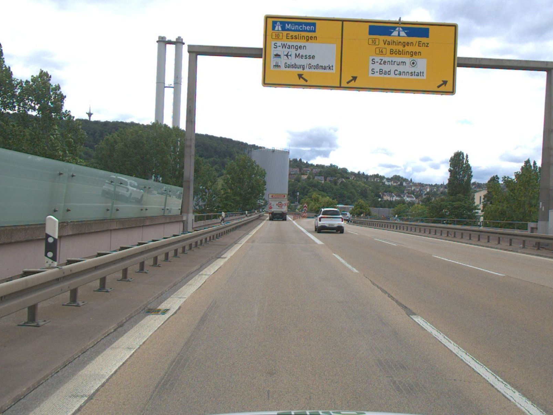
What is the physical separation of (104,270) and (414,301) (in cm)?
502

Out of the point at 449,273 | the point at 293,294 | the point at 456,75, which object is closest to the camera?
the point at 293,294

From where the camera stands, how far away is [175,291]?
33.3 feet

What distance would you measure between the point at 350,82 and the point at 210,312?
54.3 ft

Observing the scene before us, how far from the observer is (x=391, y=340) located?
21.3 ft

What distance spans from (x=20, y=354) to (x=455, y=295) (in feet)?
24.1

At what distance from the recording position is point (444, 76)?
22.8 metres

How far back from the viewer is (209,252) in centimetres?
1855

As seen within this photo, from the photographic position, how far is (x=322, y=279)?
12318 millimetres

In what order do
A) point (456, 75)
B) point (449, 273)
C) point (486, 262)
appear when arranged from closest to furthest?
point (449, 273)
point (486, 262)
point (456, 75)

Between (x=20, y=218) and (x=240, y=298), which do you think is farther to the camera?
(x=240, y=298)

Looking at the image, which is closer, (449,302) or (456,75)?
(449,302)

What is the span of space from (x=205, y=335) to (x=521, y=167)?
27771 millimetres

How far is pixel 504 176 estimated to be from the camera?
31.4 m

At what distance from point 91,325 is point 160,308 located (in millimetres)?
1627

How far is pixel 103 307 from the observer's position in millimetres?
8008

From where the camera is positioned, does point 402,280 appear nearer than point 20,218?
No

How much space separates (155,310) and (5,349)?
2840 millimetres

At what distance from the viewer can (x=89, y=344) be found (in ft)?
19.4

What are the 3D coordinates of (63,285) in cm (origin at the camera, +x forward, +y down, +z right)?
(654, 86, -246)

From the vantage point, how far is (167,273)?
40.6 feet

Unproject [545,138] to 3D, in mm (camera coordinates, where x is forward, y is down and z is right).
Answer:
(23426, -2775, 11439)

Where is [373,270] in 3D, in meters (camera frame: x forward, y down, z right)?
(14.36, 1.54, 2.51)
